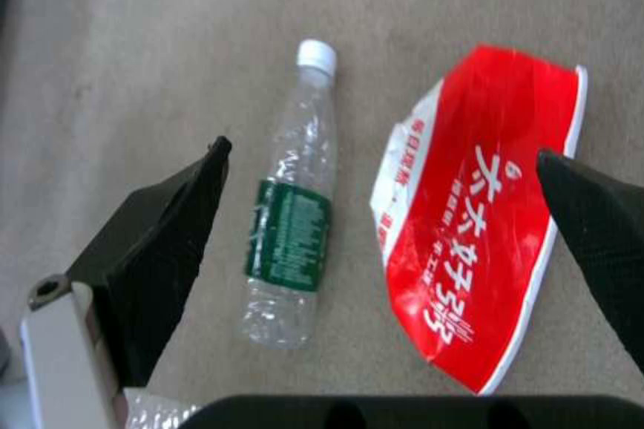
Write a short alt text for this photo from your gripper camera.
A clear plastic bottle with a green label lies beside a red and white wrapper on a grey-brown surface between black gripper fingers.

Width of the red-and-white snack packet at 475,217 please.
Approx. 10.2 cm.

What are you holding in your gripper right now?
Nothing

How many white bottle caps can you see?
One

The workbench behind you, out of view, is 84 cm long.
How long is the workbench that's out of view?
84 cm

